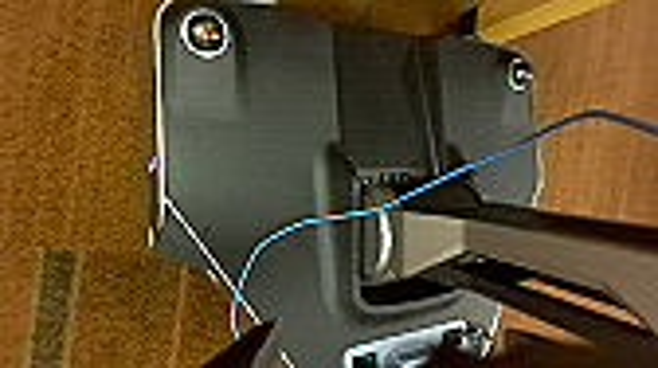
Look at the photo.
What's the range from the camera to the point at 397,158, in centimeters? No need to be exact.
56 cm, roughly.
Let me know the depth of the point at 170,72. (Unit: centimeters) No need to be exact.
Approximately 41 cm.
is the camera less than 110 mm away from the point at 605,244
Nope
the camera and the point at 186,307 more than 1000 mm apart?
Nope
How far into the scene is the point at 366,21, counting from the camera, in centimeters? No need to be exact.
Approximately 83 cm.
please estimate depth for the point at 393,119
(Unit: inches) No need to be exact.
Around 22 in.
